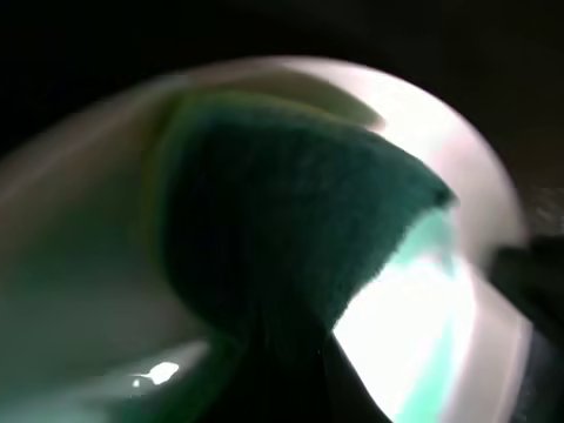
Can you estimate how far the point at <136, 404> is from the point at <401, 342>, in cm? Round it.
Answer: 9 cm
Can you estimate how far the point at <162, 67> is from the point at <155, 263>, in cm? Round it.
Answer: 5 cm
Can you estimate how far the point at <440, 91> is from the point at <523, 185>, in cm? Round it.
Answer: 7 cm
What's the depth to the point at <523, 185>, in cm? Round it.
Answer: 16 cm
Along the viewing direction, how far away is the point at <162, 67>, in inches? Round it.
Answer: 3 in
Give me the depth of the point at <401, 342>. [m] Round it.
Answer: 0.14 m
